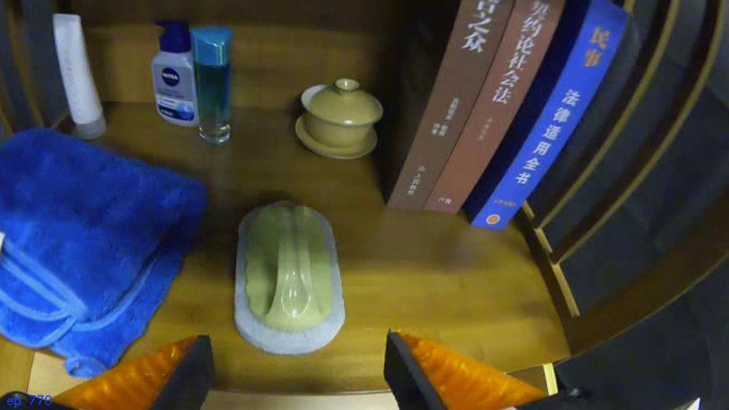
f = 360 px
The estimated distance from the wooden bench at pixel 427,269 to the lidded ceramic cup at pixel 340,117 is 17.6 centimetres.
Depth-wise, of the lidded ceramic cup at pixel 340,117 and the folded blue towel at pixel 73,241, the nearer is the folded blue towel.
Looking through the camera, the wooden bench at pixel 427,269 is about 29.6 centimetres away.
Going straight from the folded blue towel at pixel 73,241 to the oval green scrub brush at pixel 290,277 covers 14.2 centimetres.
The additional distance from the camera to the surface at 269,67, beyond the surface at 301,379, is 16.1 centimetres.
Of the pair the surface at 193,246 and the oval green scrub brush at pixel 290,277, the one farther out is the surface at 193,246.
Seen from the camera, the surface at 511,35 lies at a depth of 20.5 centimetres.
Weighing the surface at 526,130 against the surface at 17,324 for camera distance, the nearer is the surface at 17,324.
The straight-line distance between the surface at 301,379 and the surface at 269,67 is 35.4 centimetres.
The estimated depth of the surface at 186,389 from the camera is 9.5 centimetres.
